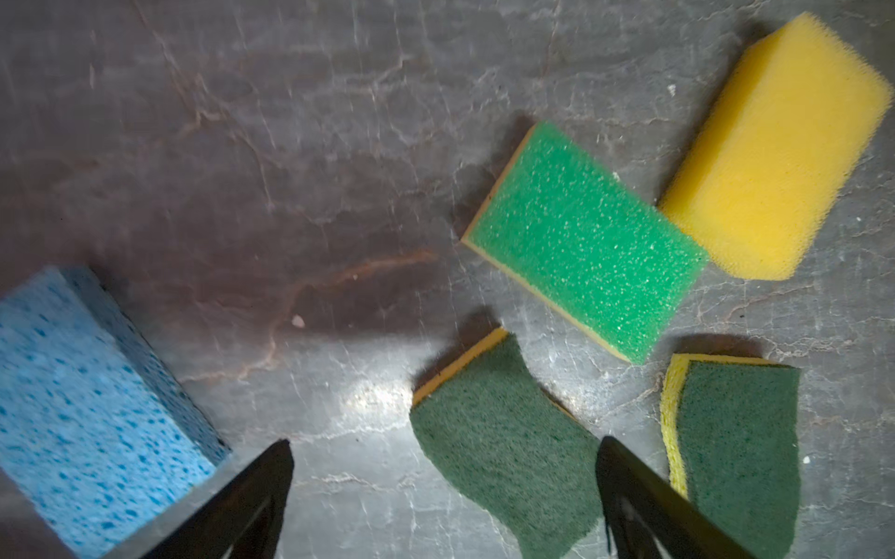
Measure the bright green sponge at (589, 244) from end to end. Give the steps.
Actual size ≈ 11.4 cm
Edges: (499, 177), (675, 308)
Size in the image = √((675 − 499)² + (308 − 177)²) = 219 px
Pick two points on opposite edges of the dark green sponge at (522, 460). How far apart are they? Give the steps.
Actual size ≈ 11.0 cm
Edges: (452, 374), (583, 535)
Size in the image = √((583 − 452)² + (535 − 374)²) = 208 px
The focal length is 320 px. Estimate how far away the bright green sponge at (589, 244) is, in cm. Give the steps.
Depth = focal length × actual size / size in the image = 320 × 11.4 / 219 = 16.7 cm
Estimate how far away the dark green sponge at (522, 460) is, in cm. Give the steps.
Depth = focal length × actual size / size in the image = 320 × 11.0 / 208 = 16.9 cm
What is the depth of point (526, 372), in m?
0.159
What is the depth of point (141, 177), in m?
0.159
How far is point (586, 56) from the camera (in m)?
0.174
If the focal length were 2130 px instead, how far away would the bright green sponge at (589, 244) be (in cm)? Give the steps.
Depth = focal length × actual size / size in the image = 2130 × 11.4 / 219 = 110.9 cm
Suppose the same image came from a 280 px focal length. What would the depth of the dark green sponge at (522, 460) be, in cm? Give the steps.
Depth = focal length × actual size / size in the image = 280 × 11.0 / 208 = 14.8 cm
